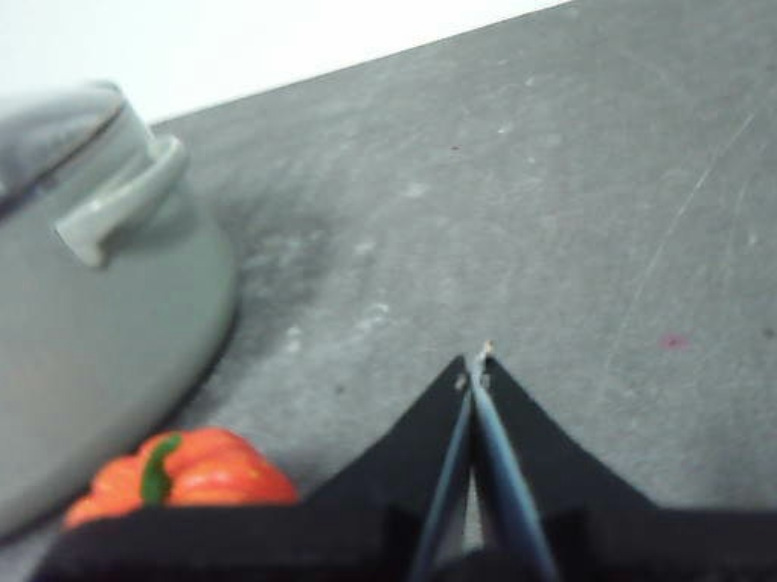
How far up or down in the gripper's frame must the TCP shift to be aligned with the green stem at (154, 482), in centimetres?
For the arm to point straight at the green stem at (154, 482), its up/down shift in the end effector's frame is 8.7 cm down.
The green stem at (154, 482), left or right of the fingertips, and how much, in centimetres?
For the green stem at (154, 482): 10.6 cm to the left.
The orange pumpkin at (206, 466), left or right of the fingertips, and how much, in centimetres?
For the orange pumpkin at (206, 466): 8.9 cm to the left.
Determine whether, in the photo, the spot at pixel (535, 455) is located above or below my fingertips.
The spot at pixel (535, 455) appears below the fingertips in the photo.
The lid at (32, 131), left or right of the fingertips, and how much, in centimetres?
For the lid at (32, 131): 26.5 cm to the left.
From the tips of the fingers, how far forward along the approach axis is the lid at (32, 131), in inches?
Approximately 11.7 in.
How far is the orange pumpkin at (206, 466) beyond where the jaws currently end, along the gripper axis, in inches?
The orange pumpkin at (206, 466) is 2.9 in ahead.
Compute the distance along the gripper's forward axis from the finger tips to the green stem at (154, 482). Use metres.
Looks like 0.071 m.
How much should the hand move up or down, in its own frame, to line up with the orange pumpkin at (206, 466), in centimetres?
For the arm to point straight at the orange pumpkin at (206, 466), its up/down shift in the tool frame is 8.2 cm down.
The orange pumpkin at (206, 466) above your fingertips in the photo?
No.
